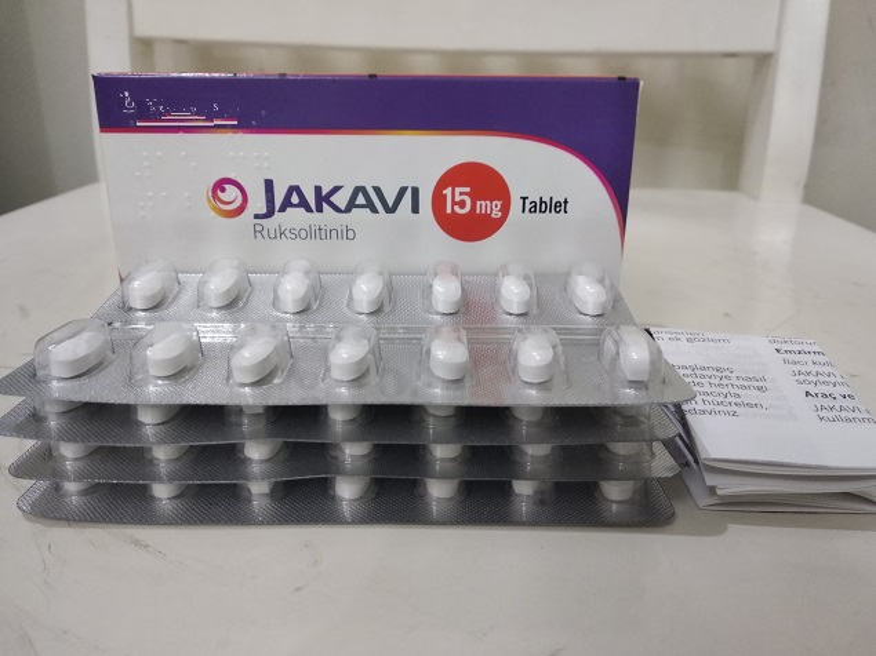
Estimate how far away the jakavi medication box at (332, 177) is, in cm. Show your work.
Edges: (102, 173), (631, 180)
Real size ~ 14.4 cm
Size in pixels = sqrt((631 - 102)**2 + (180 - 173)**2) = 529 px
Focal length ~ 660 px
Distance from the camera = focal length * real size / size in pixels = 660 * 14.4 / 529 = 18.0 cm
